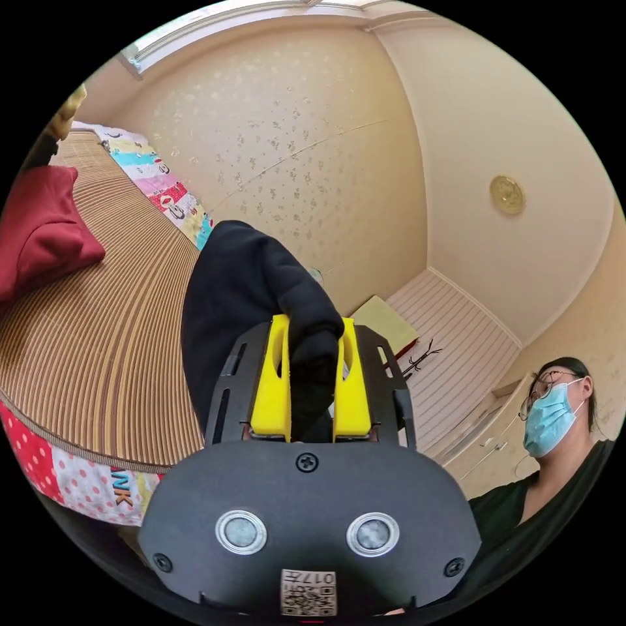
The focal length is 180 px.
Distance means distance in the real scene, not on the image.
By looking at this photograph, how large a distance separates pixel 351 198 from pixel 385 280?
65.54 inches

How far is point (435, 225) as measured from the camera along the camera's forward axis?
2523 mm

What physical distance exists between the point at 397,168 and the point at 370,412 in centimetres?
285.8

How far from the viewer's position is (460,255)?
2.452 m

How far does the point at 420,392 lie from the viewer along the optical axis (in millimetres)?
2477

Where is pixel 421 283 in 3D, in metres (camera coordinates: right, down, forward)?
(2.162, -0.730, 3.365)

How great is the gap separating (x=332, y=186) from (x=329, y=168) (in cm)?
20.2

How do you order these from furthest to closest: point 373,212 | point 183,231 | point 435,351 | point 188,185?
1. point 435,351
2. point 373,212
3. point 188,185
4. point 183,231

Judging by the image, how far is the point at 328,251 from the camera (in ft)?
7.405

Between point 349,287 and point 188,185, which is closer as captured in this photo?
point 188,185

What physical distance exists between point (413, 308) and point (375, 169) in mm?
2449

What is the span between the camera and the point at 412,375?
2640 millimetres

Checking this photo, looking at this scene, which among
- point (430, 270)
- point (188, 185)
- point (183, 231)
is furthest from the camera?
point (430, 270)

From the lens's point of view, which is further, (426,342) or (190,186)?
(426,342)

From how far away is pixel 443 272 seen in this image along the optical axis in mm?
3120

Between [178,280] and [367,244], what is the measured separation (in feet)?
8.024

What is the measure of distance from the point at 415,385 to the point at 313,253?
2.477 metres

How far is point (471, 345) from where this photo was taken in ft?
7.946

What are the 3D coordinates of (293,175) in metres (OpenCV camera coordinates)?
(-0.218, -1.419, 1.474)

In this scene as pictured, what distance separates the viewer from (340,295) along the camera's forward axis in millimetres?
2876

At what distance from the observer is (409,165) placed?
179.8cm

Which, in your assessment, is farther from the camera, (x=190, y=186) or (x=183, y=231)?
(x=190, y=186)

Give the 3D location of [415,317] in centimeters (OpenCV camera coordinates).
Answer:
(182.5, -3.3, 307.9)
